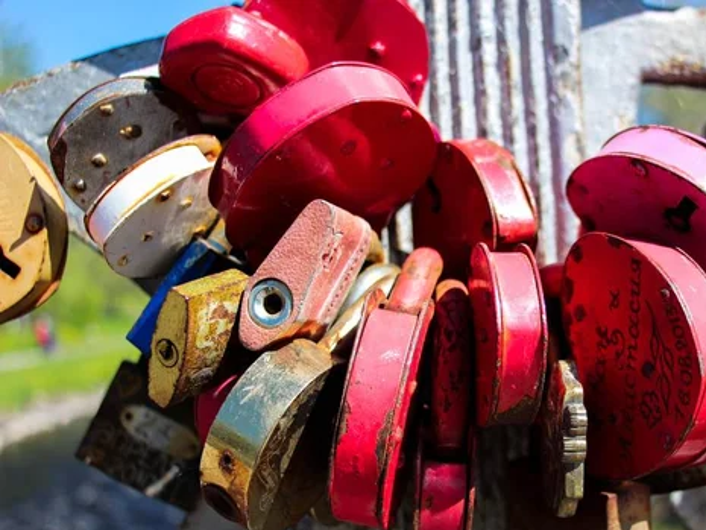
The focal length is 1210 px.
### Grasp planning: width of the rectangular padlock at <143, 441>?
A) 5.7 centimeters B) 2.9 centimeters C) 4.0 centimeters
A

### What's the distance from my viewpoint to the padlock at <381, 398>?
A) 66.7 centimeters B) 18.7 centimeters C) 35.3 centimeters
C

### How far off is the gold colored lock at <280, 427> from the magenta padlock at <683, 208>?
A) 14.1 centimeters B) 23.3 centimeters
A

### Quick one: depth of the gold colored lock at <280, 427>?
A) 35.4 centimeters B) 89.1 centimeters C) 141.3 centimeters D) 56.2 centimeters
A

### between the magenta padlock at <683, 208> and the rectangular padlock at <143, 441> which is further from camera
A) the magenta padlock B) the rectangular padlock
B

